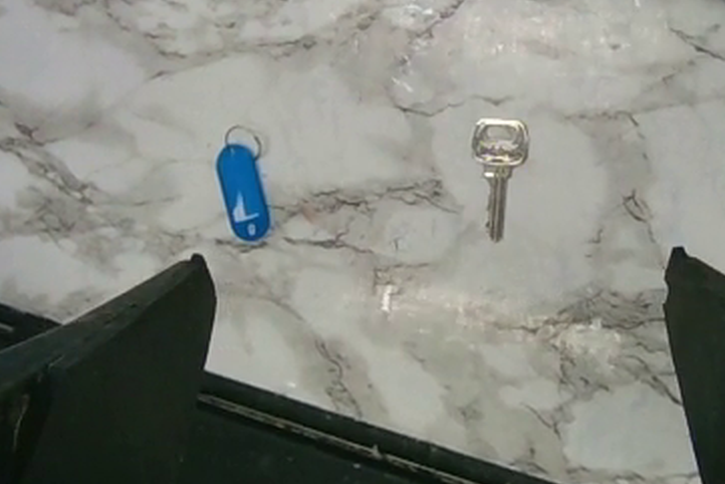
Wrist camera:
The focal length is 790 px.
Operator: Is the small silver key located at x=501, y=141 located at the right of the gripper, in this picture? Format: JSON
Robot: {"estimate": true}
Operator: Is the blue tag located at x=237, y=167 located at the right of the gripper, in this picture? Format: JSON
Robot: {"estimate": false}
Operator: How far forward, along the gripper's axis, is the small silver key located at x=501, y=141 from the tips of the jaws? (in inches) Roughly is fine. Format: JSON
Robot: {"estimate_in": 6}
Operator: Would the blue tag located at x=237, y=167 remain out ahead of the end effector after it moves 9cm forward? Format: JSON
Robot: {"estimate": true}
